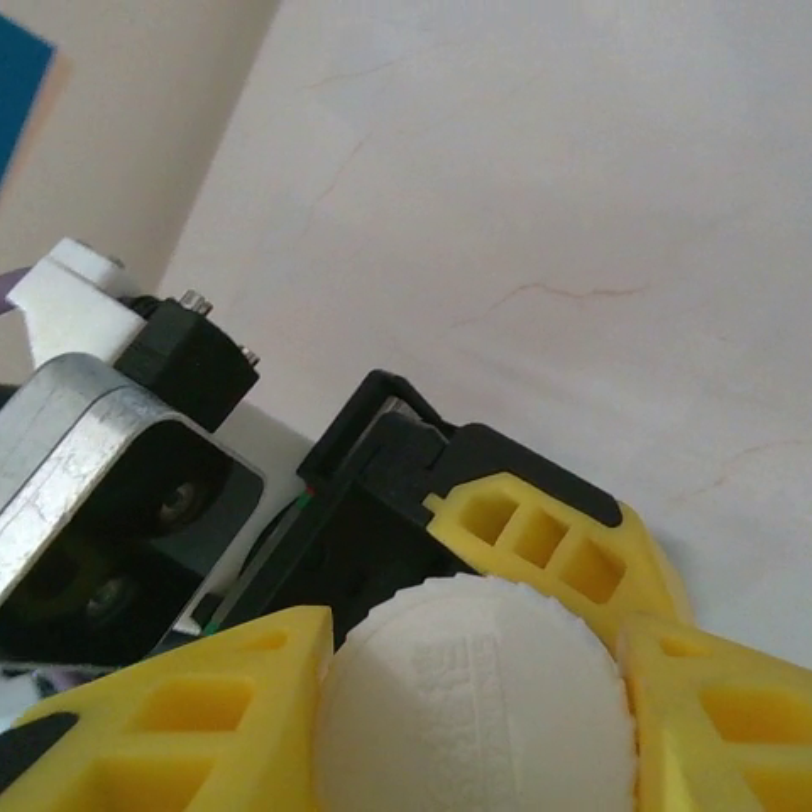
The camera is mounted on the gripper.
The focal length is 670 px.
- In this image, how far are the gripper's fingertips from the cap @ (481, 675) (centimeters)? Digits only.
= 1.6
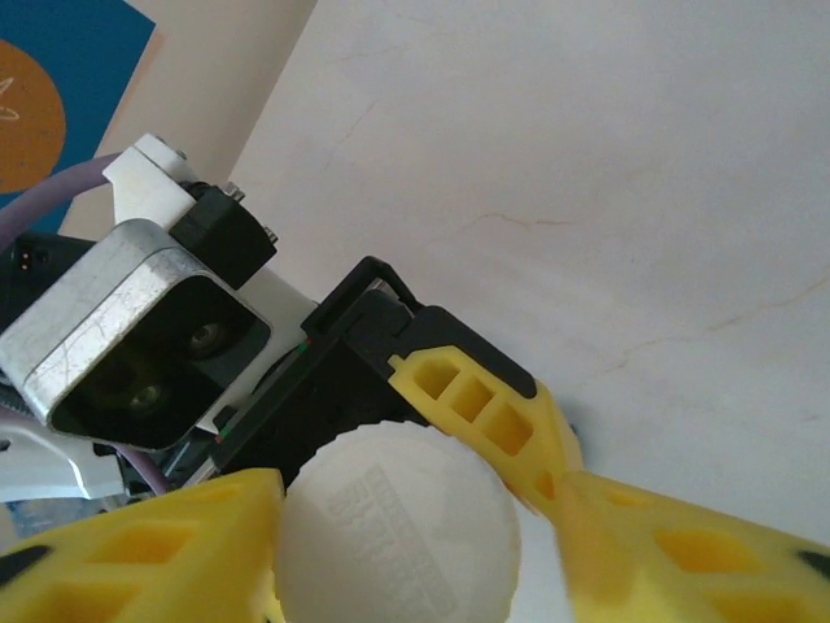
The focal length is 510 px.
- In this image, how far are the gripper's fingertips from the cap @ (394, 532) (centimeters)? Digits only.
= 1.5
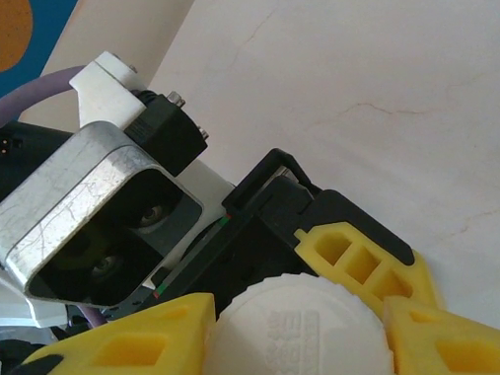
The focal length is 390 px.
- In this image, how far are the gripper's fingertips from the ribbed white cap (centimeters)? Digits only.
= 1.3
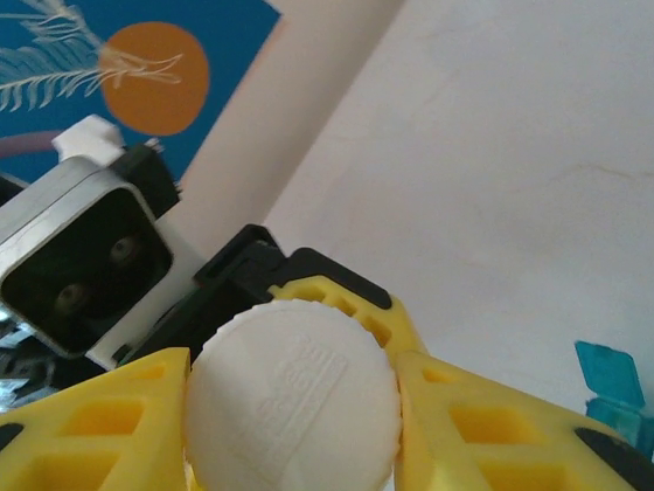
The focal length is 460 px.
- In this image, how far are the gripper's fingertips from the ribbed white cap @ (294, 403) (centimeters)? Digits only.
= 1.3
